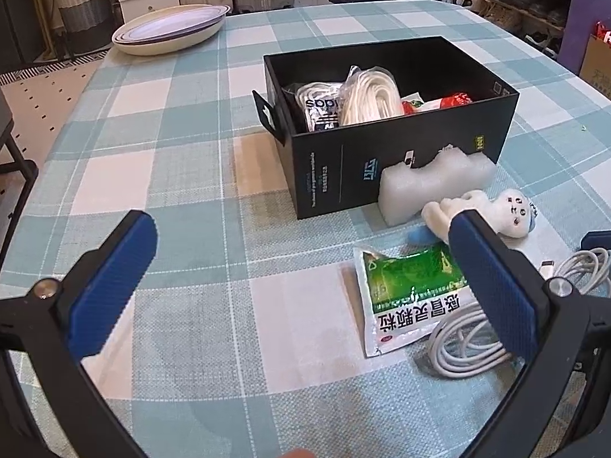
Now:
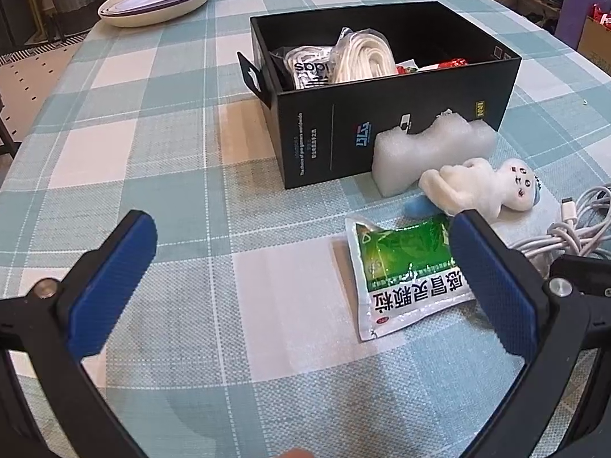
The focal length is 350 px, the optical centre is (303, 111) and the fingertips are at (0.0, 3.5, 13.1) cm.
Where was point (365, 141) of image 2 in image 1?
[372, 176]
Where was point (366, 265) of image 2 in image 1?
[371, 290]
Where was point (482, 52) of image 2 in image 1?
[482, 87]
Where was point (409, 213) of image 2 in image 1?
[412, 241]
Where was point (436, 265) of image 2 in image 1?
[436, 289]
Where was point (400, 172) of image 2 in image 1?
[404, 203]
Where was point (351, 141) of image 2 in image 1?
[359, 176]
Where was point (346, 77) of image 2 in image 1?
[354, 114]
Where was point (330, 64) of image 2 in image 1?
[339, 100]
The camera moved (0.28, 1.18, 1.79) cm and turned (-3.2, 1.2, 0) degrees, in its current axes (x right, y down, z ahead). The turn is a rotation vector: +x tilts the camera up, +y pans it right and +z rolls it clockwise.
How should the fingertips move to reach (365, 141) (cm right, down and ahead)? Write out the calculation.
In image 1: (372, 176)
Lens distortion: small
With the camera's turn undone = (372, 176) rotated by (3.2, -1.2, 0) degrees = (364, 156)
Parallax in y = 156 - 141 = 15 px
Pixels from centre = 156 - 111 = 45 px
Depth = (focal length * move down - pixels from centre * move ahead) / parallax = (350 * 1.18 - 45 * 1.79) / 15 = (413 - 80.55) / 15 = 332.45 / 15 = 22.2 cm
Right of the camera = (x - centre x) * depth / focal length = (365 - 303) * 22.2 / 350 = 3.9 cm
Down from the camera = (y - centre y) * depth / focal length = (141 - 111) * 22.2 / 350 = 1.9 cm
Offset = (right, down, depth) - fingertips = (3.9, 1.9, 22.2) - (0.0, 3.5, 13.1) = (3.9, -1.6, 9.1) cm
Between the fingers? no
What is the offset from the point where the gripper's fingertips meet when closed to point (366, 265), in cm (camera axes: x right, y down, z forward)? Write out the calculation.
In image 1: (371, 290)
Lens distortion: too large to triangulate
Estimated depth ≈ 16.8 cm
Right of the camera ≈ 3.3 cm
Down from the camera ≈ 8.1 cm
Offset = (right, down, depth) - fingertips = (3.3, 8.1, 16.8) - (0.0, 3.5, 13.1) = (3.3, 4.6, 3.7) cm
Between the fingers? no
